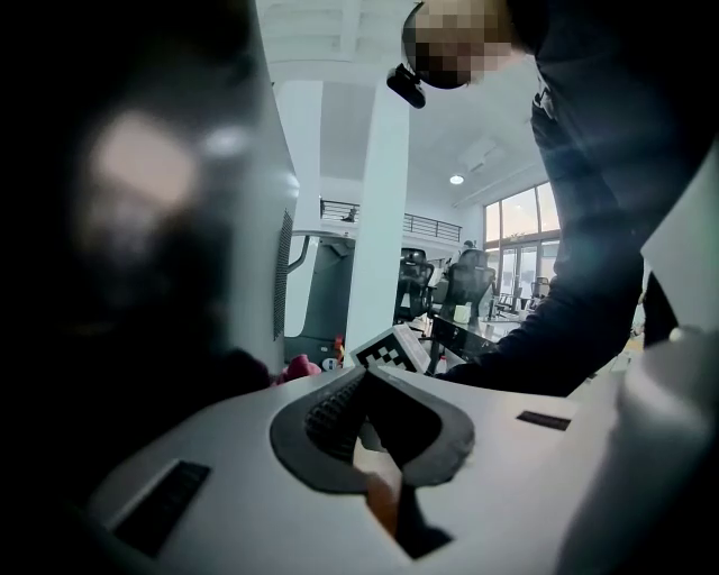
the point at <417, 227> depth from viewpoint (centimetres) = 671
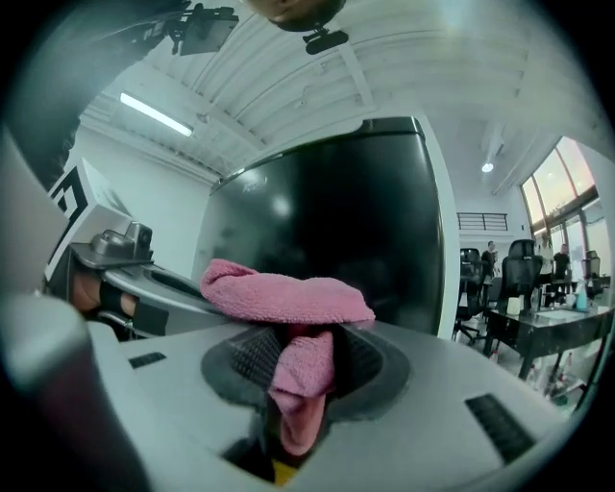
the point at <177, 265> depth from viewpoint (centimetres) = 234
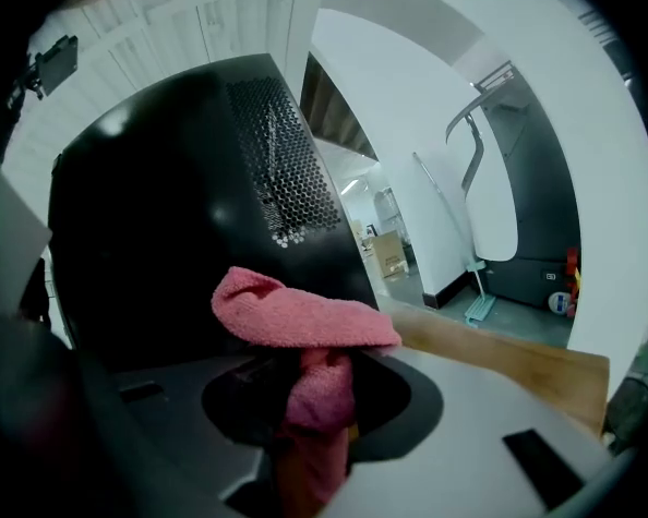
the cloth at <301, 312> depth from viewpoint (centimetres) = 9
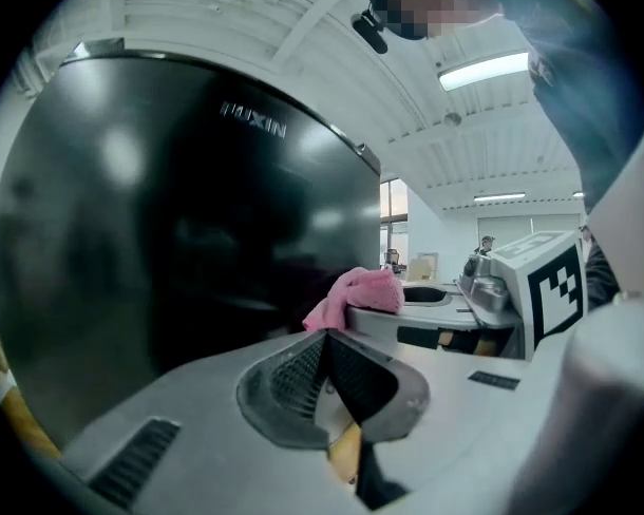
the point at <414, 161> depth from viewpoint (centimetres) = 244
